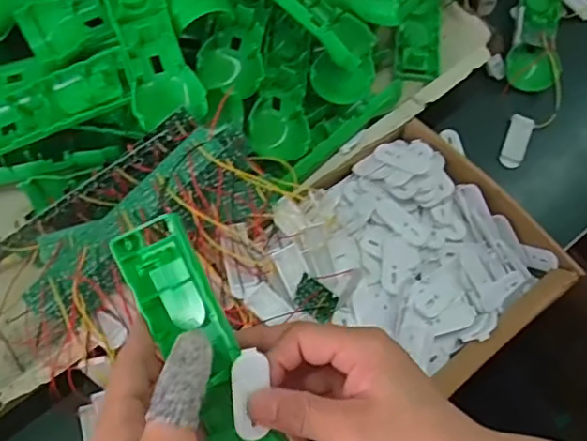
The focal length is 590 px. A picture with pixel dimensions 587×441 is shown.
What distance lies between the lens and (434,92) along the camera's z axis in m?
0.51

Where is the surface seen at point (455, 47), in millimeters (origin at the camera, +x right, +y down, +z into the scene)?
(145, -155, 540)

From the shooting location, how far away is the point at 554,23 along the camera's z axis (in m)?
0.57

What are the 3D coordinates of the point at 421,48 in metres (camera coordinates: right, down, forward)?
(0.111, -0.149, 0.520)

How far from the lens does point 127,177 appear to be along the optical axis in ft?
1.38

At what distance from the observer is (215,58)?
455mm

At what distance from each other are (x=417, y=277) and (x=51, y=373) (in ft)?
0.90

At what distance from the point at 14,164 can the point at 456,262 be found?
0.35 m

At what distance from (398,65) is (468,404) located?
65.6 centimetres

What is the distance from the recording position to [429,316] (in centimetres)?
43.2

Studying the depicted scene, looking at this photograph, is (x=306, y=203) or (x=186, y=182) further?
(x=306, y=203)

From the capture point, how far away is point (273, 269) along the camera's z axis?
1.377ft

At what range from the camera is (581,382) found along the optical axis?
0.82 m

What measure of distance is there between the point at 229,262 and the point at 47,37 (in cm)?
21.7

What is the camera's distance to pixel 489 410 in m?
0.95

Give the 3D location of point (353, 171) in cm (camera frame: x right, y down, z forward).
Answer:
(4.8, -4.0, 48.3)

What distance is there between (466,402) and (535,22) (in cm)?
64.3

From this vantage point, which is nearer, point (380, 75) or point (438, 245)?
point (438, 245)

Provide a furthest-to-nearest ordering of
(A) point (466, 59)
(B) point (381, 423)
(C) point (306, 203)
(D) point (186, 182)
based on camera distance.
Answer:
(A) point (466, 59) > (C) point (306, 203) > (D) point (186, 182) > (B) point (381, 423)

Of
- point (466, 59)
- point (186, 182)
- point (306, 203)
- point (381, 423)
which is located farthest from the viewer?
point (466, 59)

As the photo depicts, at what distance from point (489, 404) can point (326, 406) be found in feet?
2.50

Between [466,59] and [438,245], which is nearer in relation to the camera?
[438,245]

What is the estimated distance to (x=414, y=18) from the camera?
0.54m
